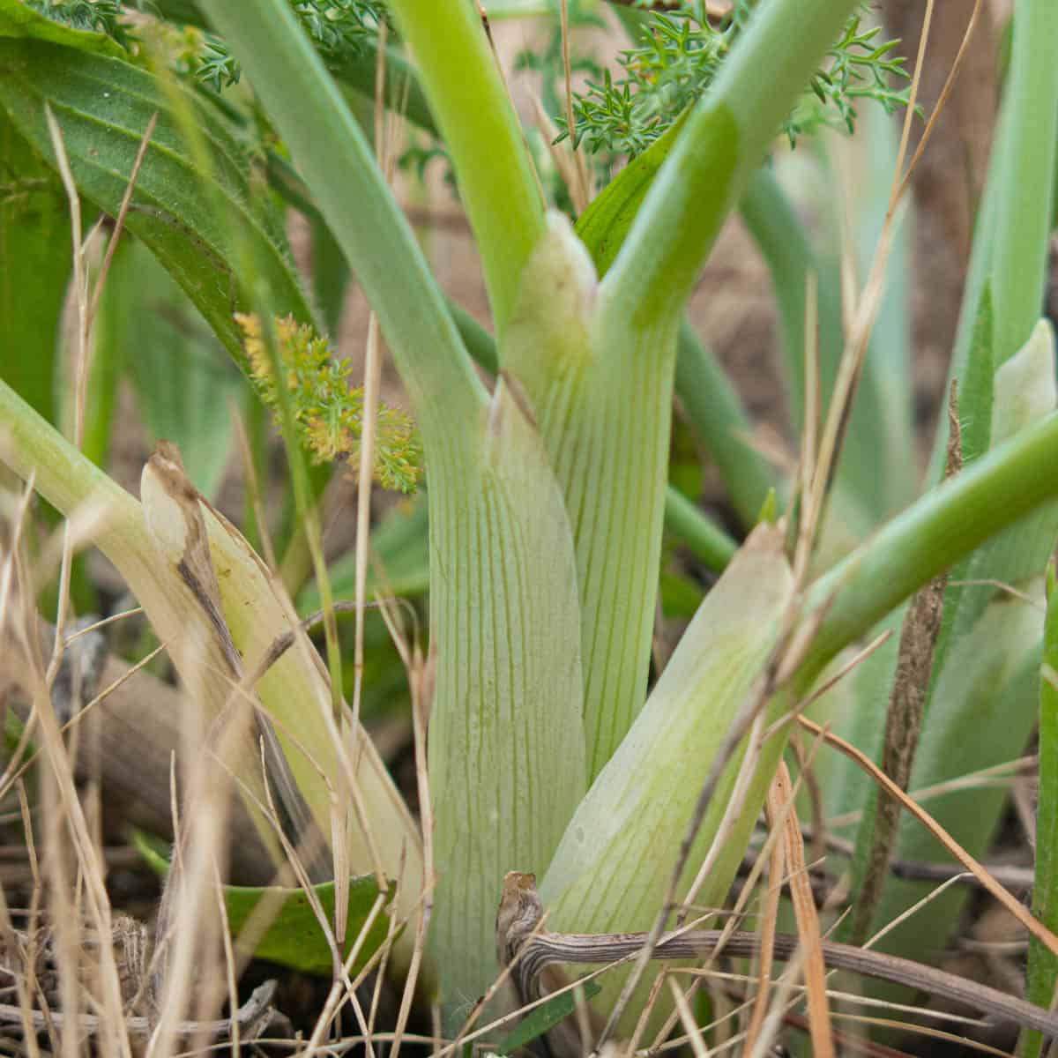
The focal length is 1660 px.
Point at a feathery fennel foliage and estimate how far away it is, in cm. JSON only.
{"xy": [331, 402], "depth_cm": 25.8}
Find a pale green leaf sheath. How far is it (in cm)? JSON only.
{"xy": [498, 686], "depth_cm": 24.8}
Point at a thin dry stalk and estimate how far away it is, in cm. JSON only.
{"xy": [905, 714], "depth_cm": 28.0}
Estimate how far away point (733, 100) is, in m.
0.22
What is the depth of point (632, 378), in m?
0.24
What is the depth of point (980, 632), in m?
0.29
